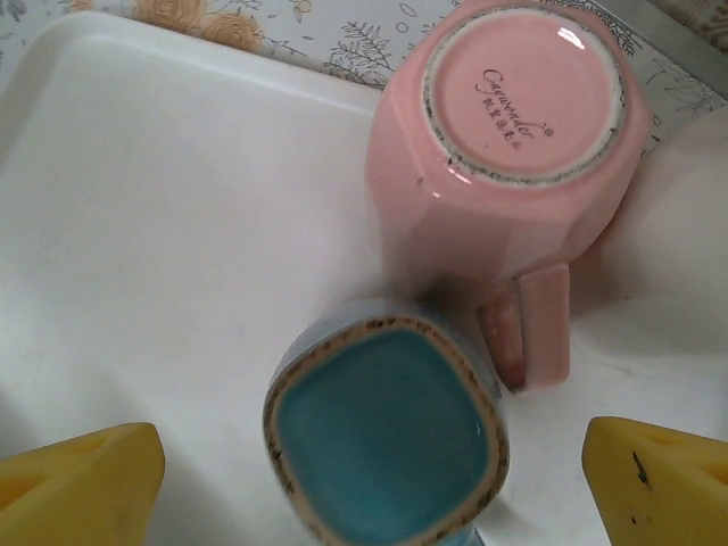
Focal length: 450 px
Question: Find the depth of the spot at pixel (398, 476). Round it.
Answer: approximately 10 centimetres

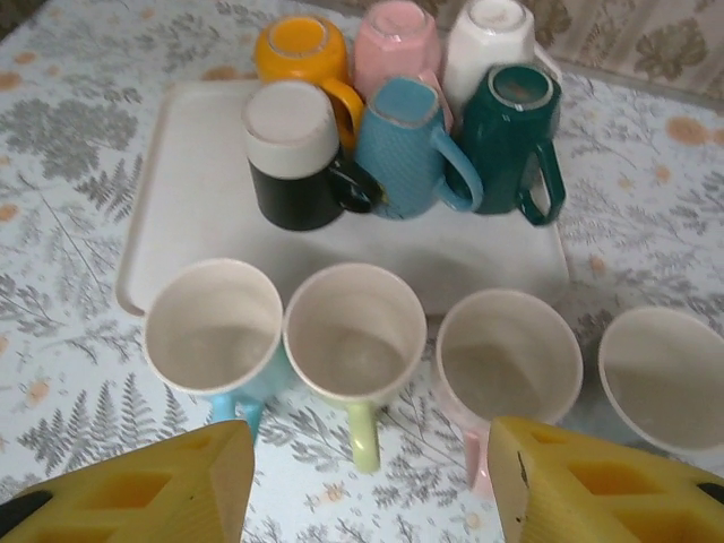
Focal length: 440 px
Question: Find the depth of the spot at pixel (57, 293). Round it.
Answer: approximately 38 centimetres

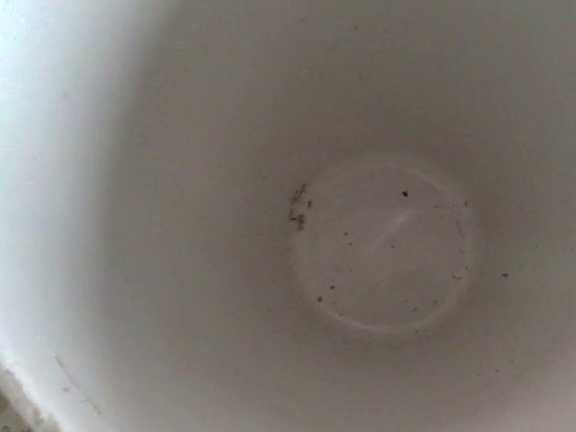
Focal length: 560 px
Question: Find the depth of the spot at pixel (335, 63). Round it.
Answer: approximately 11 centimetres

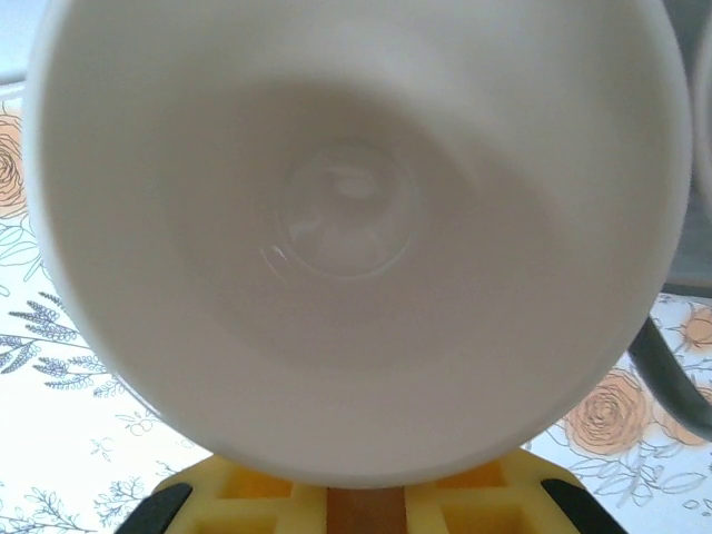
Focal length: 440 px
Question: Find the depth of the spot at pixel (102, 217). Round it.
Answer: approximately 6 centimetres

